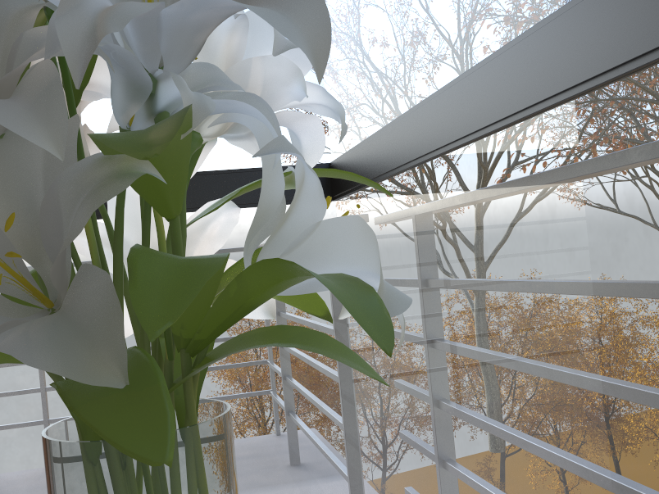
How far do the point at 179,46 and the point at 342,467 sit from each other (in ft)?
21.5

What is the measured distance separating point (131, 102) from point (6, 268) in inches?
5.2

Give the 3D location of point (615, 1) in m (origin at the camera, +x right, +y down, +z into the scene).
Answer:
(0.26, -0.22, 0.66)

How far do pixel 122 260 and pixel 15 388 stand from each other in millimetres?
3366

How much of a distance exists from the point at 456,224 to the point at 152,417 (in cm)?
270

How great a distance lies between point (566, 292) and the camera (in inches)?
179

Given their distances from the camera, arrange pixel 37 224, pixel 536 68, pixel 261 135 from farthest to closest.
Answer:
1. pixel 536 68
2. pixel 261 135
3. pixel 37 224

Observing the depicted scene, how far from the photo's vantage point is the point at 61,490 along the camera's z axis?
50 centimetres

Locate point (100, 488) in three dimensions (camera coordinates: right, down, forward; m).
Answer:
(-0.15, 0.16, 0.48)

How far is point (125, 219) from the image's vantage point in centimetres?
71

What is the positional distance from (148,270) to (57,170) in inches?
5.0

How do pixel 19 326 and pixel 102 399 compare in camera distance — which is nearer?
pixel 102 399

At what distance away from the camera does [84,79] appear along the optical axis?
0.56 m

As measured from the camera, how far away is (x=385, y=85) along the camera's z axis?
765 inches

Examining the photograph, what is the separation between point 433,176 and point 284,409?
1110cm

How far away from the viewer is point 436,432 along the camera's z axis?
5.01 m

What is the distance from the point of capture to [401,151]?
4.13ft

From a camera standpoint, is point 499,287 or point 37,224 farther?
point 499,287

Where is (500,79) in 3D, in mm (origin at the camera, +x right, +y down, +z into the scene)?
(207, -203, 888)

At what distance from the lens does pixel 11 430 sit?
11.3 ft

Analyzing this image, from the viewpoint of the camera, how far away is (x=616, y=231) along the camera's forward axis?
2.64 metres

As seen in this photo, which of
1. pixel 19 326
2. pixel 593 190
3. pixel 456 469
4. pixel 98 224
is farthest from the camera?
pixel 456 469

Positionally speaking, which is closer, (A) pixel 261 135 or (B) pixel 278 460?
(A) pixel 261 135
